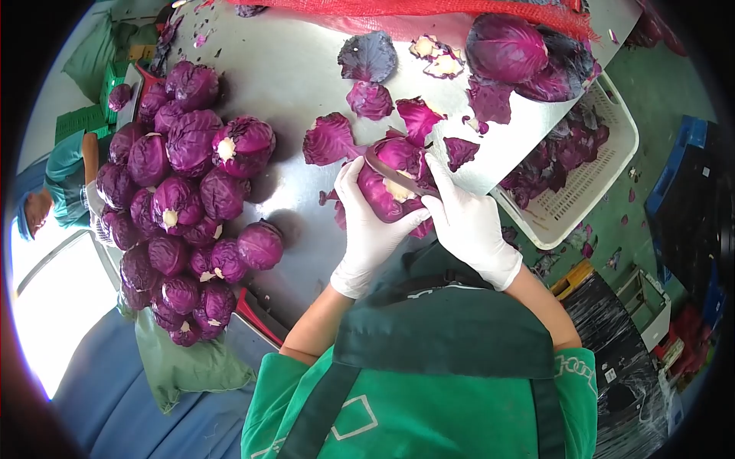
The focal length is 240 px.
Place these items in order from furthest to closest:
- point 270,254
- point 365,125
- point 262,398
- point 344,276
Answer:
point 270,254, point 365,125, point 344,276, point 262,398

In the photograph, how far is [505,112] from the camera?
0.935 ft

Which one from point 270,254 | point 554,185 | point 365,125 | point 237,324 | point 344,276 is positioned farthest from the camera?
point 554,185

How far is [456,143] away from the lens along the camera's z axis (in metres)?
0.327

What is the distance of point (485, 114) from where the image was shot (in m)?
0.301

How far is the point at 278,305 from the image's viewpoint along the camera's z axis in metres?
0.582

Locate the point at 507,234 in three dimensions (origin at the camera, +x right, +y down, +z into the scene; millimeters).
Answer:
(718, 13, 1115)

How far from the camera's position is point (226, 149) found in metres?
0.297

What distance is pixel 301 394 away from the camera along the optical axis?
16.8 cm

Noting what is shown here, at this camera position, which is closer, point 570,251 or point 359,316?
point 359,316

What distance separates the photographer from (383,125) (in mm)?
348

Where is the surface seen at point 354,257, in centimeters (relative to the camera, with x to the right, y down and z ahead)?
(-2.3, 3.2, 29.6)

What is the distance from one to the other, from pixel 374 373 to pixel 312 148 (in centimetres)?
34.6

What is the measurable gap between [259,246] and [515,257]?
416 mm

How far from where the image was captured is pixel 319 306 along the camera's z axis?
0.314 m

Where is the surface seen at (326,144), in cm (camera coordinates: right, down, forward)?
(-8.0, -14.8, 37.6)

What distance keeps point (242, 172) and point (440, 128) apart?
32.5cm

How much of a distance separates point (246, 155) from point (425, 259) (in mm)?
337

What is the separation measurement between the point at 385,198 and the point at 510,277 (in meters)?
0.182

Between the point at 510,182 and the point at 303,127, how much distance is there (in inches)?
28.04

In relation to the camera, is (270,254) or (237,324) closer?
(270,254)

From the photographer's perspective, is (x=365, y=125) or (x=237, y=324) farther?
(x=237, y=324)

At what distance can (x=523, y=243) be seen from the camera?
1110 mm
